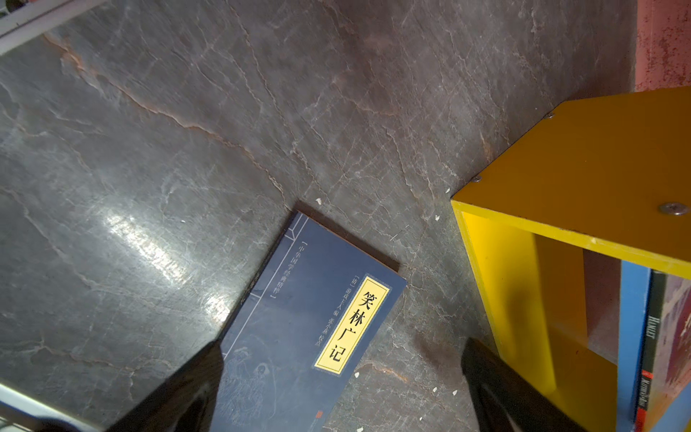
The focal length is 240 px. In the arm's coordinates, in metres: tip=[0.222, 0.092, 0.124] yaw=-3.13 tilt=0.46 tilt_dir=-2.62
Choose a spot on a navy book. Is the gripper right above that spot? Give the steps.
Navy book: pixel (322, 297)
Spot straight below the gripper: (284, 252)
Error right in the image ≈ 0.030 m
Error up in the image ≈ -0.044 m
Image right, in the arm's axes = (cos(yaw), sin(yaw)) = (cos(-3.13), sin(-3.13)) = (-1.000, -0.012)
Image up, in the arm's axes = (-sin(yaw), cos(yaw)) = (0.012, -1.000)
Move = error right * image right + error up * image up = 0.030 * (-1.000, -0.012) + (-0.044) * (0.012, -1.000) = (-0.031, 0.044) m
New position = tip + move = (0.222, 0.092) + (-0.031, 0.044) = (0.191, 0.136) m
Length of the move = sqrt((-0.031)^2 + 0.044^2) = 0.054 m
Lined up (within 0.02 m)? 0.054 >= 0.02, so no
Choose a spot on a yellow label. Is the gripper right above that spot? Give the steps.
Yellow label: pixel (368, 299)
Spot straight below the gripper: (284, 252)
Error right in the image ≈ 0.075 m
Error up in the image ≈ -0.057 m
Image right, in the arm's axes = (cos(yaw), sin(yaw)) = (cos(-3.13), sin(-3.13)) = (-1.000, -0.012)
Image up, in the arm's axes = (-sin(yaw), cos(yaw)) = (0.012, -1.000)
Move = error right * image right + error up * image up = 0.075 * (-1.000, -0.012) + (-0.057) * (0.012, -1.000) = (-0.076, 0.056) m
New position = tip + move = (0.222, 0.092) + (-0.076, 0.056) = (0.146, 0.148) m
Length of the move = sqrt((-0.076)^2 + 0.056^2) = 0.094 m
Lined up (within 0.02 m)? 0.094 >= 0.02, so no
